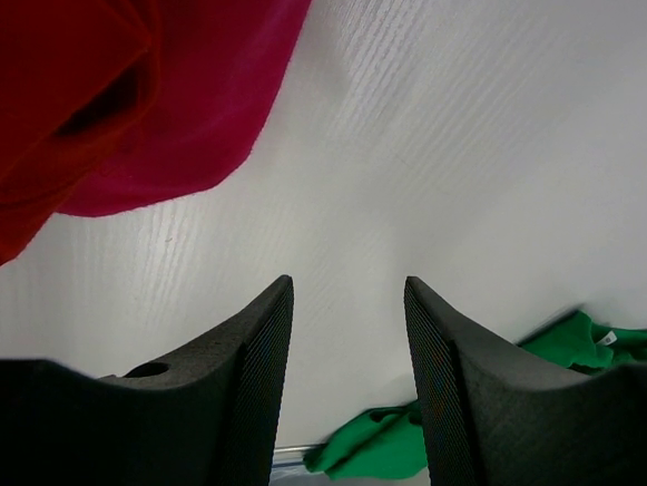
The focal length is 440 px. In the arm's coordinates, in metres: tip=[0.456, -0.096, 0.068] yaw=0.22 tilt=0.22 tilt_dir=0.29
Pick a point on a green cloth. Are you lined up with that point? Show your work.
Green cloth: at (380, 445)
Going straight down, the gripper lands at: (320, 178)
Offset right in the picture ≈ 0.043 m
Offset up in the picture ≈ -0.386 m
Picture right, in the arm's axes = (cos(yaw), sin(yaw)) = (cos(0.22), sin(0.22)) = (0.976, 0.218)
Picture up, in the arm's axes = (-sin(yaw), cos(yaw)) = (-0.218, 0.976)
Move = offset right * picture right + offset up * picture up = 0.043 * (0.976, 0.218) + (-0.386) * (-0.218, 0.976) = (0.126, -0.367) m
New position = tip + move = (0.456, -0.096) + (0.126, -0.367) = (0.582, -0.463) m
Length of the move = sqrt(0.126^2 + (-0.367)^2) = 0.388 m
Lined up (within 0.02 m)? 0.388 >= 0.02, so no
